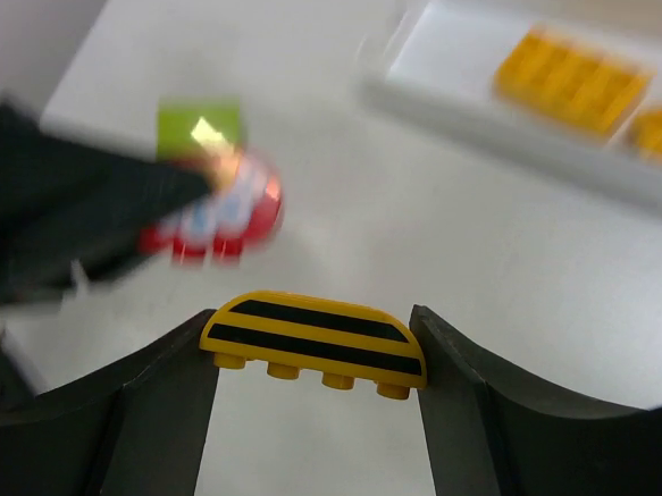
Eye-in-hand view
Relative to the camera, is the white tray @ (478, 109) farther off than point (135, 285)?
no
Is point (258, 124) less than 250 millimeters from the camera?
no
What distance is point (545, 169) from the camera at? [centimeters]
23.4 centimeters
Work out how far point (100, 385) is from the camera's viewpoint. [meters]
0.084 meters
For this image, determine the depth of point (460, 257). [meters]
0.244 meters
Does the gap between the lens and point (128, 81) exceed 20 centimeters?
yes
